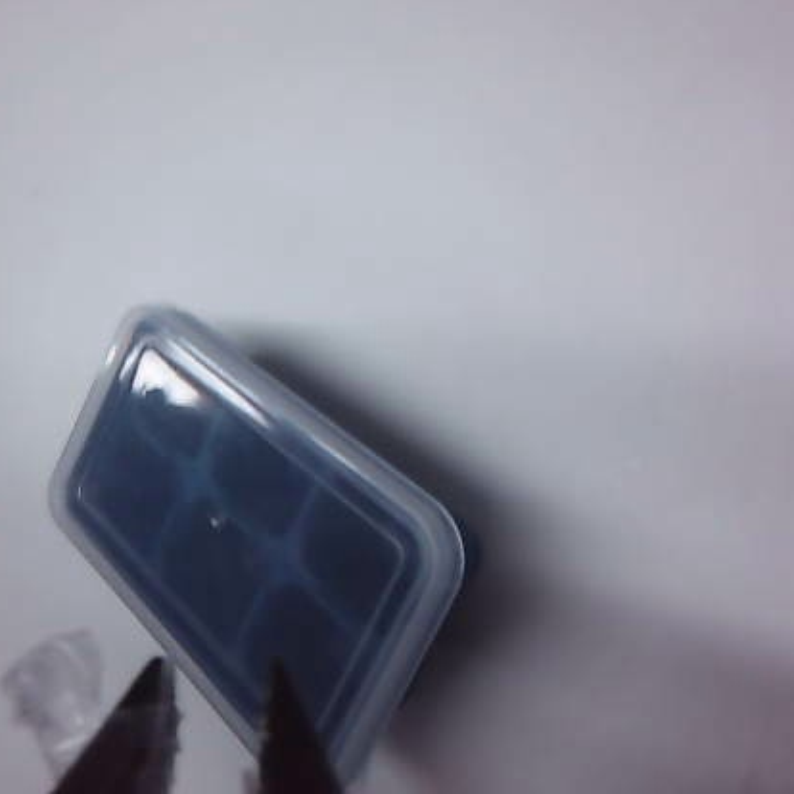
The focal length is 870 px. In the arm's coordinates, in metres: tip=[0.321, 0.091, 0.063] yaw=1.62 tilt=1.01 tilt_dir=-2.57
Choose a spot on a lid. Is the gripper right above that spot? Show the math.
Lid: at (248, 528)
Where the gripper would land: (599, 631)
Gap right in the picture ≈ -0.067 m
Gap up in the picture ≈ 0.019 m
Picture right, in the arm's axes = (cos(yaw), sin(yaw)) = (cos(1.62), sin(1.62)) = (-0.049, 0.999)
Picture up, in the arm's axes = (-sin(yaw), cos(yaw)) = (-0.999, -0.049)
Move = gap right · picture right + gap up · picture up = -0.067 · (-0.049, 0.999) + 0.019 · (-0.999, -0.049) = (-0.016, -0.068) m
Target = tip + move = (0.321, 0.091) + (-0.016, -0.068) = (0.305, 0.023) m
Distance to move = √((-0.016)² + (-0.068)²) = 0.070 m
Lined up (within 0.02 m)? 0.070 ≥ 0.02, so no
